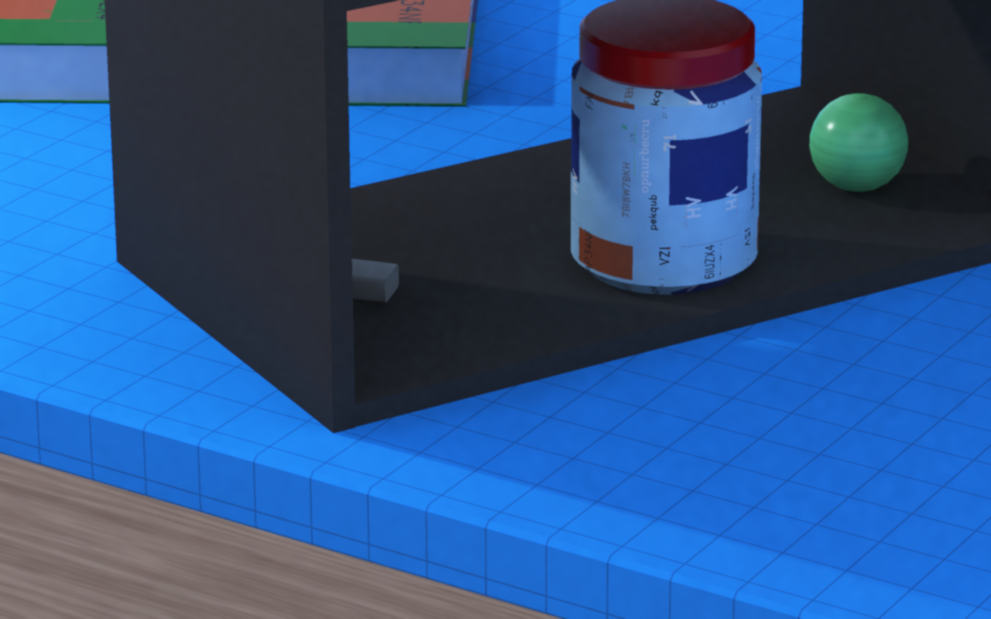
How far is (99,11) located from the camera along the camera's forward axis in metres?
1.777

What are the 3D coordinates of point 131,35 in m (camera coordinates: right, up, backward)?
(-0.139, 0.105, -1.536)

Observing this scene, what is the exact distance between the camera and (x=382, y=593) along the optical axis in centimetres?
324.5

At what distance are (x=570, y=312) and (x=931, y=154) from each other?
21.7 centimetres

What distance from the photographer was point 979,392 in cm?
148.3

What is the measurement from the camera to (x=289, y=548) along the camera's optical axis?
3315mm

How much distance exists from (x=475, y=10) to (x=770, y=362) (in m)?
0.398

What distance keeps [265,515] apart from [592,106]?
207 millimetres

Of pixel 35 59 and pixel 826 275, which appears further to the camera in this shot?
pixel 35 59

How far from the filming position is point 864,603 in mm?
1336

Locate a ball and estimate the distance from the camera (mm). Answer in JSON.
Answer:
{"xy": [858, 142], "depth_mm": 1610}

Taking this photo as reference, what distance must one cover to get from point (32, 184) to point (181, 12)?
0.665 ft

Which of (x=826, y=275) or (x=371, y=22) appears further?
(x=371, y=22)

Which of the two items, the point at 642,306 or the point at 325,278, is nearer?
the point at 325,278

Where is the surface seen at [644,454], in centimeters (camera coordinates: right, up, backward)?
(5.3, -5.2, -143.7)

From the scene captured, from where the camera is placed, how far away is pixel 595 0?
1.870 metres

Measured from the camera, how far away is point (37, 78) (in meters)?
1.750

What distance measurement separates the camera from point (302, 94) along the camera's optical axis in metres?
1.416
